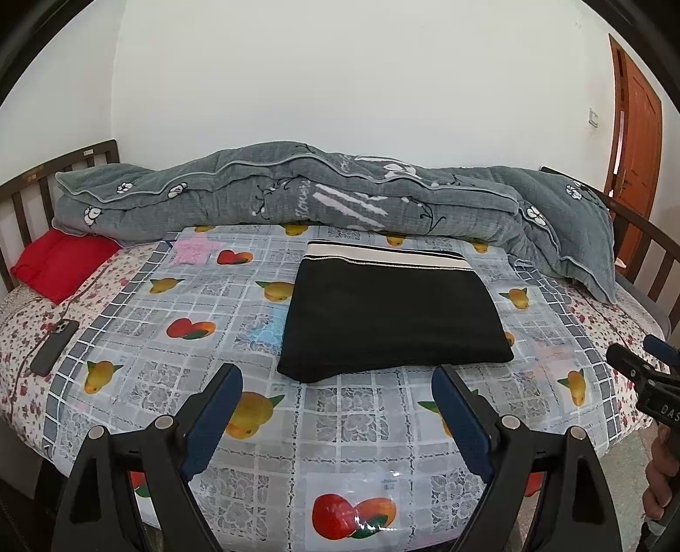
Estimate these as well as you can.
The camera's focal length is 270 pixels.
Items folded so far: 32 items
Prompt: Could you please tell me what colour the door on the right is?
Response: The door is reddish-brown.

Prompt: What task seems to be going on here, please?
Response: Folding a piece of fabric

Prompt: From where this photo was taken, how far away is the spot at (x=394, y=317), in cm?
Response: About 37.3 centimetres.

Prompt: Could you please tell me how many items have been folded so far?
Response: So far, 32 items have been folded.

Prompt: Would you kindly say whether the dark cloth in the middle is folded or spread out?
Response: Folded

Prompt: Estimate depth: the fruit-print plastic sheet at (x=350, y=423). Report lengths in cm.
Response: About 25.7 centimetres.

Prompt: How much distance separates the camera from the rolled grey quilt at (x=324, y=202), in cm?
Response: About 60.5 centimetres.

